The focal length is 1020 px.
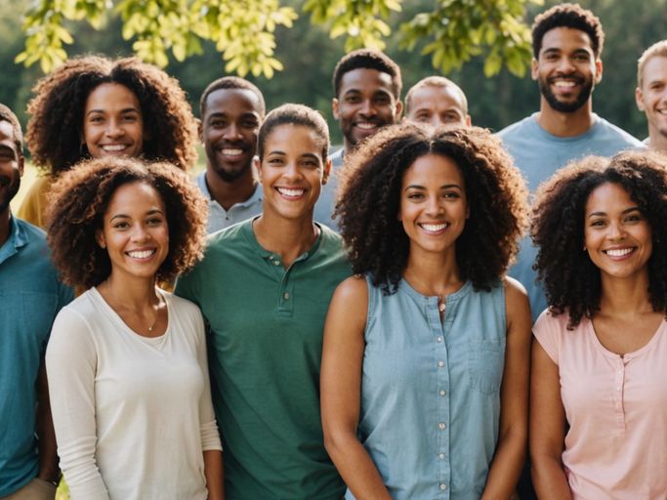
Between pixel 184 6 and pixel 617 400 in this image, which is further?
pixel 184 6

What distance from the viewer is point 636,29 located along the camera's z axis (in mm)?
54990

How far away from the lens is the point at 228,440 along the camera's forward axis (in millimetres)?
4402

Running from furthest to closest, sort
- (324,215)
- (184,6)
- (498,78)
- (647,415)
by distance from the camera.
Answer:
(498,78) → (184,6) → (324,215) → (647,415)

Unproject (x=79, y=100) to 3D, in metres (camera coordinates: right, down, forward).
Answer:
(-1.38, -0.82, 5.66)

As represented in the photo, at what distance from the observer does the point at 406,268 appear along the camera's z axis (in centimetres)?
432

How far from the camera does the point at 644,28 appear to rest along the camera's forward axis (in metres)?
55.2

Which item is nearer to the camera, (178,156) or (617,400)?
(617,400)

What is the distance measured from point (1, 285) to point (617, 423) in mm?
2632

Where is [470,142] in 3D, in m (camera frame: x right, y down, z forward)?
(0.58, -0.46, 4.32)

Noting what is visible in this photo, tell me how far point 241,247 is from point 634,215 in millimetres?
1667

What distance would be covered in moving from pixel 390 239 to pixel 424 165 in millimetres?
351

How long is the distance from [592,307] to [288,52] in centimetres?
5058

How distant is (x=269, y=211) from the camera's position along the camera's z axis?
453 cm

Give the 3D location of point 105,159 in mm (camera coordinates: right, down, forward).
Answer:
(-989, -393, 4514)

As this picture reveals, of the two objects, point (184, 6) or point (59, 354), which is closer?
point (59, 354)

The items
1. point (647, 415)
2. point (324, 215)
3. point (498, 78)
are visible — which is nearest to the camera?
point (647, 415)

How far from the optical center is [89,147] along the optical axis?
18.2ft

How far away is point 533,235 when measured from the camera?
4.52 m

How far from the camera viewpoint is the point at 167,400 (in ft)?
13.3

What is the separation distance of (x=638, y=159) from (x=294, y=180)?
58.0 inches

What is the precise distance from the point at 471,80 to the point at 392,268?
160 ft

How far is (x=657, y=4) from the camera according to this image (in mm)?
55550
